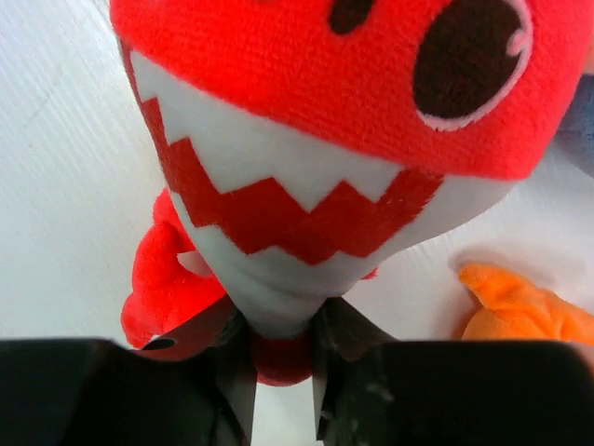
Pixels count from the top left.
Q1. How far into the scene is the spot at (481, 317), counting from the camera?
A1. About 0.171 m

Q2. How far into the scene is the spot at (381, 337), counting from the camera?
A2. About 0.078 m

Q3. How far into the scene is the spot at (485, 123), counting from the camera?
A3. About 0.063 m

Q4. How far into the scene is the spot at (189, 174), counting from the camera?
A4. About 0.073 m

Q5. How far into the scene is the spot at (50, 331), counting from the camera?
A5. About 0.212 m

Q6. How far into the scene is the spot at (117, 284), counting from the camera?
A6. About 0.197 m

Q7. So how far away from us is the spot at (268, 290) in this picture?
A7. About 0.088 m

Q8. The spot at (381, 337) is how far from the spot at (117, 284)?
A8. About 0.166 m

